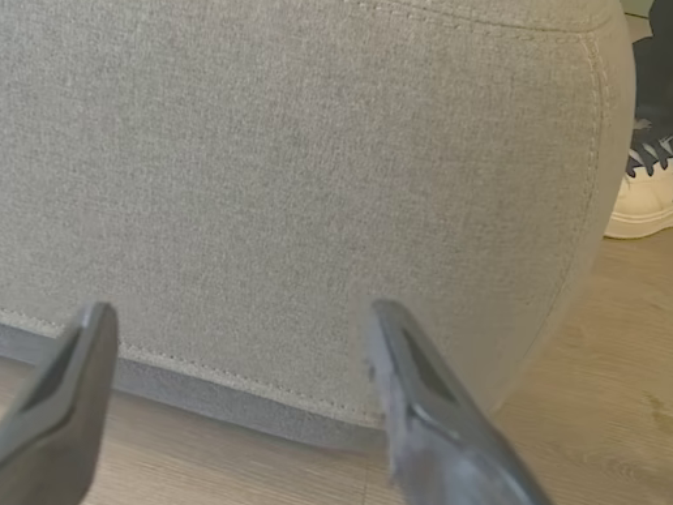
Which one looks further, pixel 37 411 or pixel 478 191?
pixel 478 191

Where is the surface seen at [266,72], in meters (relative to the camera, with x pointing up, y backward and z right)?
(0.073, -0.258, -0.028)

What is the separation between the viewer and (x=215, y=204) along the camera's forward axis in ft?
0.94

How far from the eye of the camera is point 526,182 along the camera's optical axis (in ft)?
0.91

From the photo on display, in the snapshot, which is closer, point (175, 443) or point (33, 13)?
point (33, 13)

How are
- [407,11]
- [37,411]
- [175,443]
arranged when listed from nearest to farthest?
[37,411], [407,11], [175,443]

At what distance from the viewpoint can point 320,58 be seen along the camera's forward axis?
25.6cm

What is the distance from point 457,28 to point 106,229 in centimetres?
18.3

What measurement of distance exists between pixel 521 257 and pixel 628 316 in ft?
1.46

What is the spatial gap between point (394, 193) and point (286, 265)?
0.204 ft

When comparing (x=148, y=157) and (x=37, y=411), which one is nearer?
(x=37, y=411)

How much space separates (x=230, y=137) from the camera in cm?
27.0

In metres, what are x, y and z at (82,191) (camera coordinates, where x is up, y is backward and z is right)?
(0.029, -0.294, -0.120)

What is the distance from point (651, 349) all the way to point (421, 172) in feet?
1.58

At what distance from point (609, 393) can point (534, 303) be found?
0.32 metres

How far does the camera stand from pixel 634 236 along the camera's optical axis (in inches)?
31.62

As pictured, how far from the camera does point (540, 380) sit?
587 millimetres

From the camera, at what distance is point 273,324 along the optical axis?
32.5 centimetres

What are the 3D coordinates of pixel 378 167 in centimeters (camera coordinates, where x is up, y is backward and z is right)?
(3.5, -27.0, 1.7)

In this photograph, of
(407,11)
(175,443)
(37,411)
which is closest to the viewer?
(37,411)

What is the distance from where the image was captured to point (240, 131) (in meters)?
0.27

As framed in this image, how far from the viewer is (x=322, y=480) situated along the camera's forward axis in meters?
0.46

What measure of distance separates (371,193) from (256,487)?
0.26m
